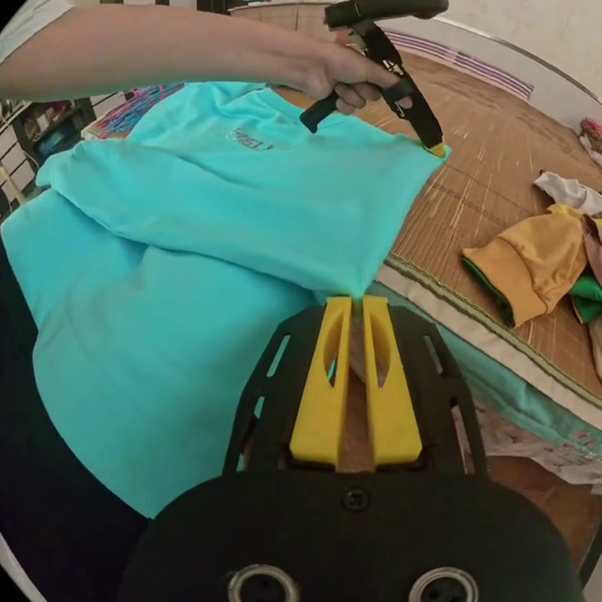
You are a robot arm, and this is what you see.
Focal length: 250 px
distance camera the point at (499,107)
I need it in cm. 66.0
i need the depth for the point at (540,174)
I need it in cm. 37.8
closer one? the point at (487,154) / the point at (464,358) point at (464,358)
